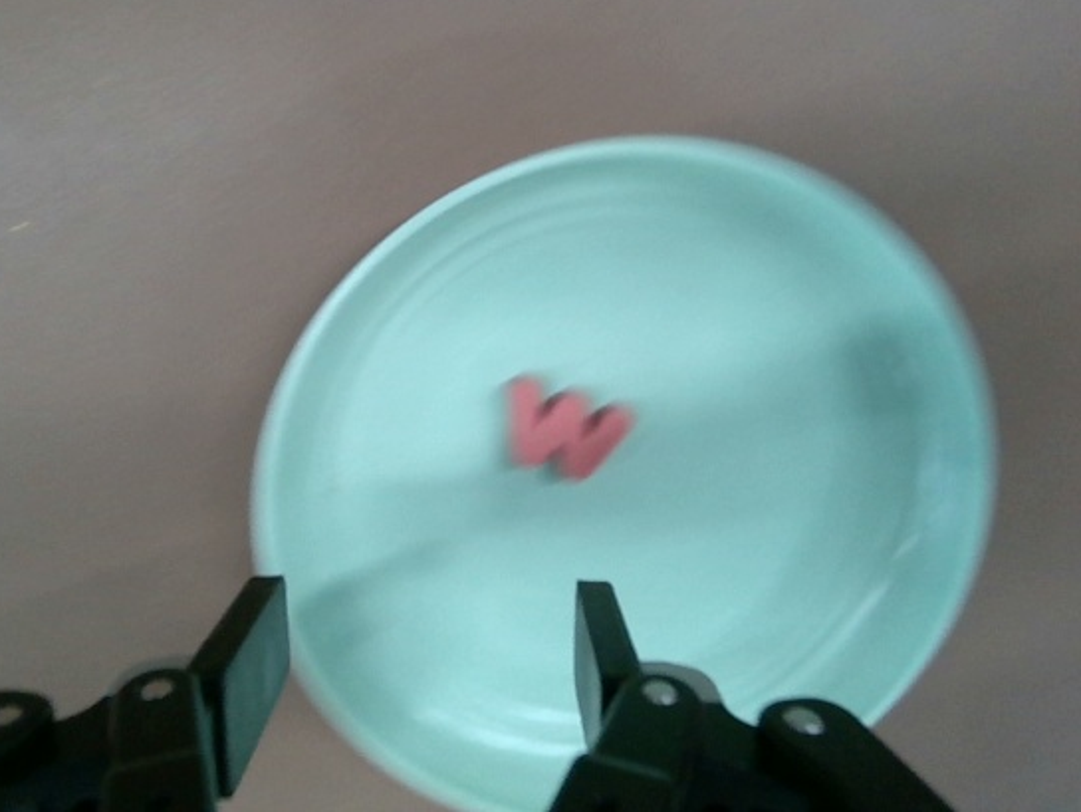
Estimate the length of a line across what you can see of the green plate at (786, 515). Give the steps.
Physical size ≈ 19.6 cm
Opposite edges: (257, 557), (978, 365)
Size in pixels = √((978 − 257)² + (557 − 365)²) = 746 px
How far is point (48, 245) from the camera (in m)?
0.209
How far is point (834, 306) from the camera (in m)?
0.210
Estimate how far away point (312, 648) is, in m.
0.210
